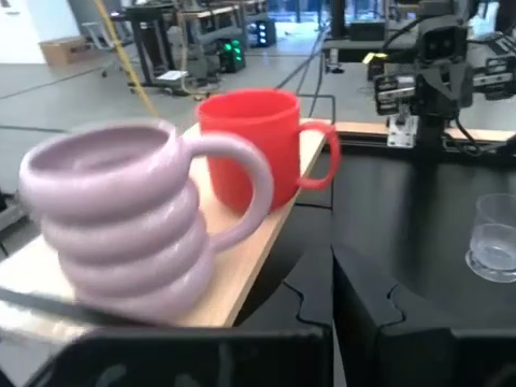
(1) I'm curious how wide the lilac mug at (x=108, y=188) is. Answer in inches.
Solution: About 5.2 in.
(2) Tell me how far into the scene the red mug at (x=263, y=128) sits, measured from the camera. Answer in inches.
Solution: It's about 10.3 in away.
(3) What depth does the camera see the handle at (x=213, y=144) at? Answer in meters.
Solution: It's roughly 0.210 m from the lens.
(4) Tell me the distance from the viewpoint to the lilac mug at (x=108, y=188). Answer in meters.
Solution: 0.160 m from the camera.
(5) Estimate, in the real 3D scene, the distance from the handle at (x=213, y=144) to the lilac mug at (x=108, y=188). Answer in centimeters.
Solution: About 6.8 cm apart.
